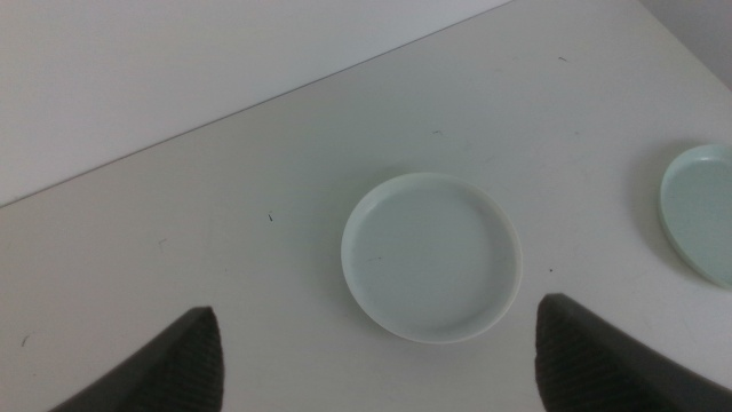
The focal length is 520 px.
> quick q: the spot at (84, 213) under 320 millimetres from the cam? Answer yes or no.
no
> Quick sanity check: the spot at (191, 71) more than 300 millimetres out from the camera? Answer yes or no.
yes
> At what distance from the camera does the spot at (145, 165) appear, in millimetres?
~604 millimetres
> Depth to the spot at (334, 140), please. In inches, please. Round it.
~25 inches
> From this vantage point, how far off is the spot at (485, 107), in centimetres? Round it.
~68 centimetres
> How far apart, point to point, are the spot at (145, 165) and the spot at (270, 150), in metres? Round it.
~0.14 metres
